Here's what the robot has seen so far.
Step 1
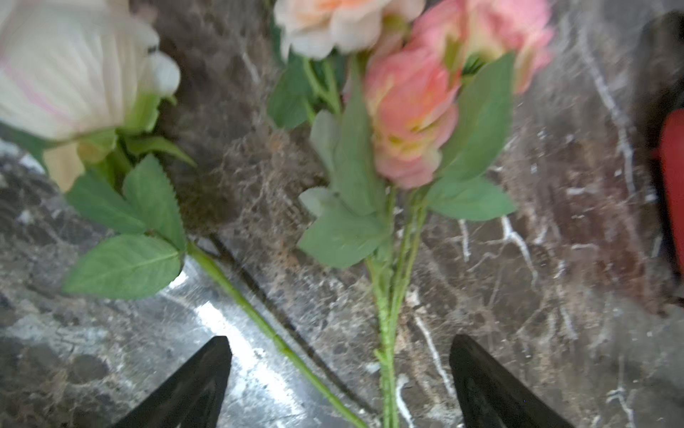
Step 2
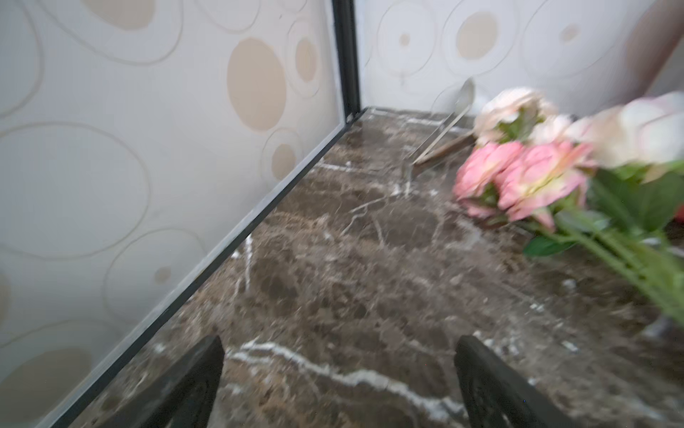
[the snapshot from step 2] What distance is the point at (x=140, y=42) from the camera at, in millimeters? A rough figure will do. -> 204 mm.
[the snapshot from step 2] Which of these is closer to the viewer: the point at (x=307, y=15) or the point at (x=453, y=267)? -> The point at (x=453, y=267).
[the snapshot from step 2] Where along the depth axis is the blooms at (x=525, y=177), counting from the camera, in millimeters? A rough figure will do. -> 191 mm.
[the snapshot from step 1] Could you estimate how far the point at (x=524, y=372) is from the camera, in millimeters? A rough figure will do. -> 230 mm.
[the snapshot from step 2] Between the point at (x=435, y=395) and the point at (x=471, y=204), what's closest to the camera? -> The point at (x=435, y=395).
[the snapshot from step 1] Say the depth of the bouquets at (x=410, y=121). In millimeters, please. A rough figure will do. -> 112 mm.
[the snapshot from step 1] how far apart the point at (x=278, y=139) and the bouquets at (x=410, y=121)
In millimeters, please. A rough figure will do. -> 77 mm.
